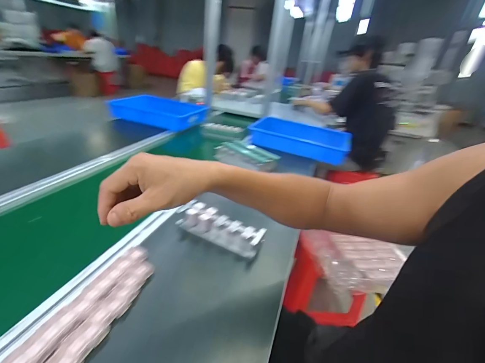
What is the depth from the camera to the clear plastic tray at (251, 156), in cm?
86.0
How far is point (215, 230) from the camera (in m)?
0.493
